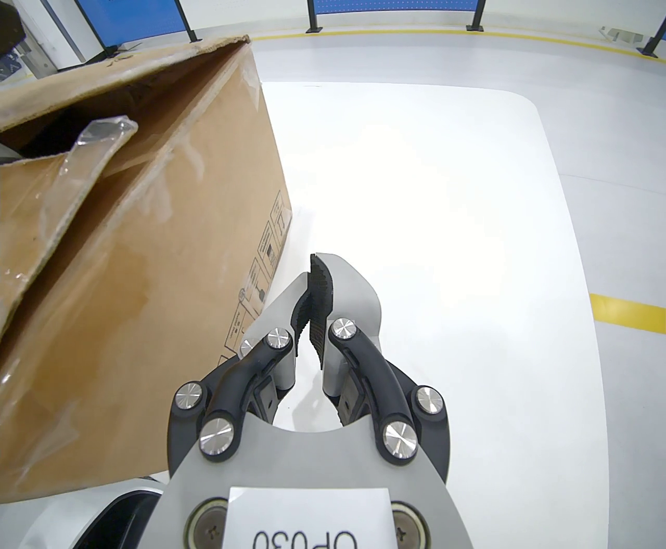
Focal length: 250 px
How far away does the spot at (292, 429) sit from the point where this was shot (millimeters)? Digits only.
180
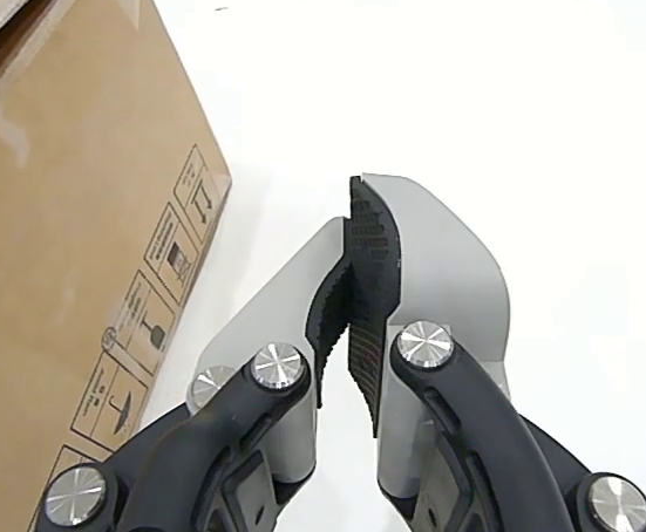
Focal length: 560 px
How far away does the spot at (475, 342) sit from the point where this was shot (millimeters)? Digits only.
93
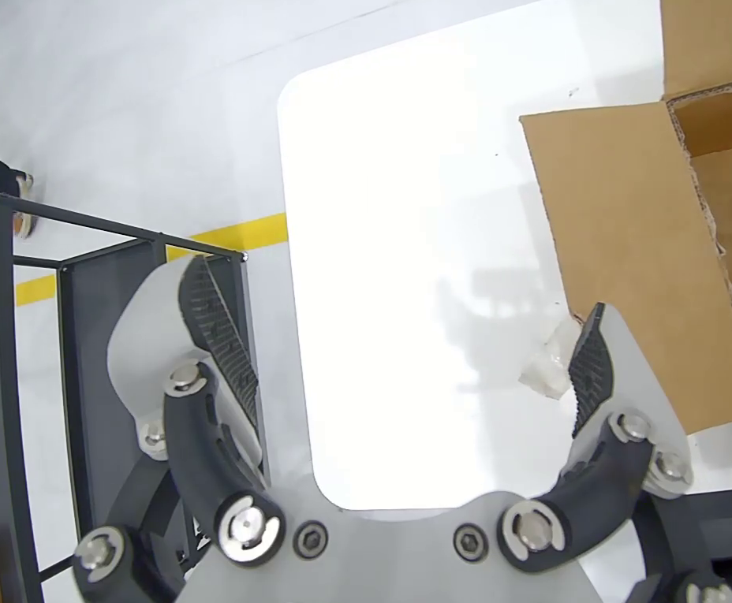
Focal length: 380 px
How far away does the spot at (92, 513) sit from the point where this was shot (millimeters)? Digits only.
1009
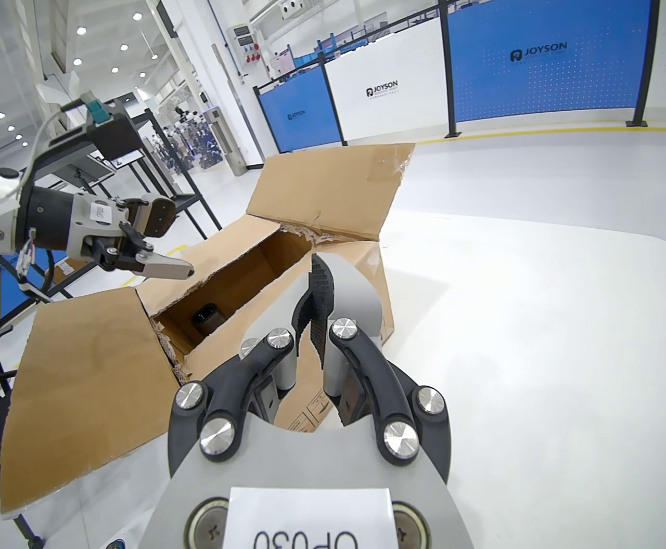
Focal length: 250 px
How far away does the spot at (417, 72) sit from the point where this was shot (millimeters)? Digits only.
2338
